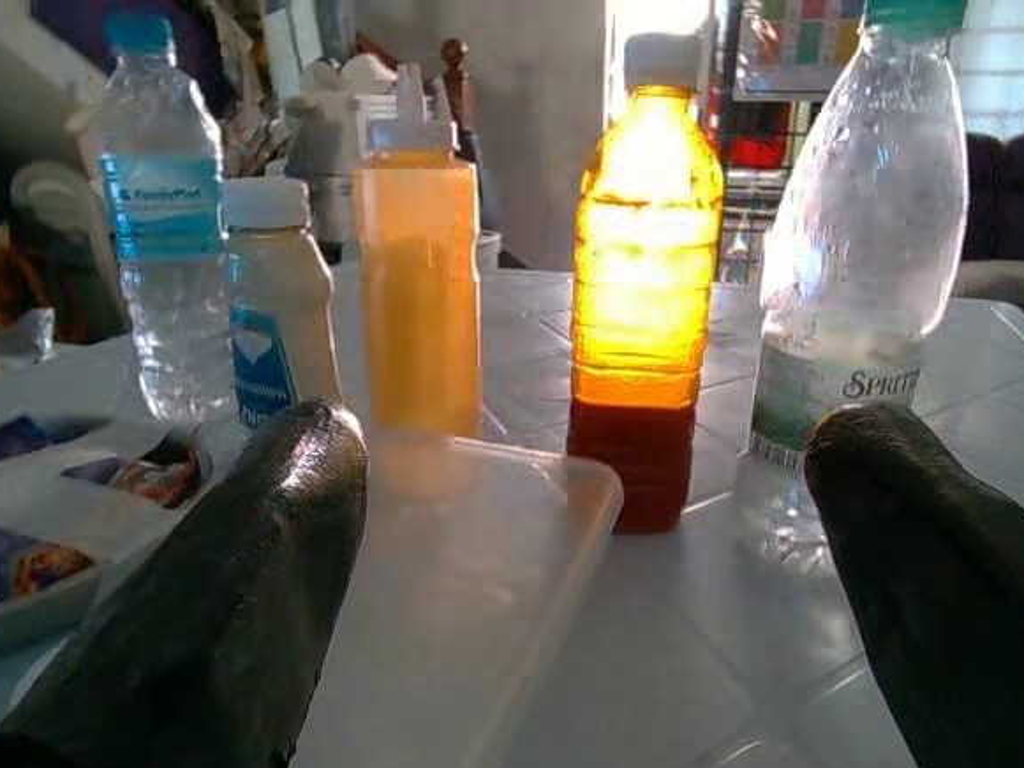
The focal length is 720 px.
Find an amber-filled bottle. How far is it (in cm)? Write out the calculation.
Position in the image: (640, 284)
Edges: (574, 276), (711, 289)
Size in pixels = √((711 − 574)² + (289 − 276)²) = 138 px
Actual size ≈ 5.8 cm
Depth = focal length × actual size ÷ size in pixels = 720 × 5.8 ÷ 138 = 30.3 cm
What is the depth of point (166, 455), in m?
0.334
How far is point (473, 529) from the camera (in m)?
0.317
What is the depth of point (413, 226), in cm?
31.6
